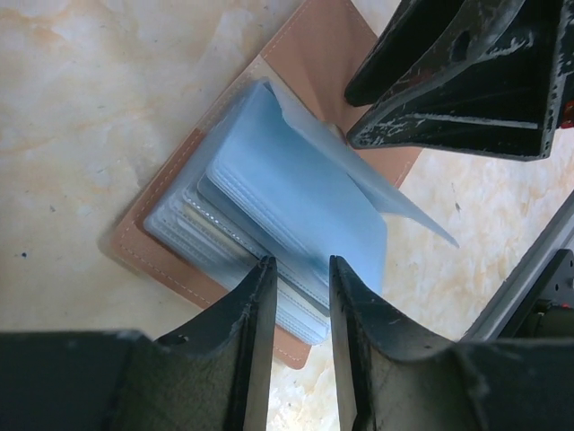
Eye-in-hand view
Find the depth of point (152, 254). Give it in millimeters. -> 149 mm.
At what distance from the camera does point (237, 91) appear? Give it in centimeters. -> The depth is 16.8 cm.
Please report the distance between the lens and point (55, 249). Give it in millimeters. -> 132 mm or so.
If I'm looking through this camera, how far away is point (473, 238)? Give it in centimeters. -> Maybe 27.9 cm.
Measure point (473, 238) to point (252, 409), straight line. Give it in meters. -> I'd say 0.243 m.
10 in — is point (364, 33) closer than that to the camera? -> yes
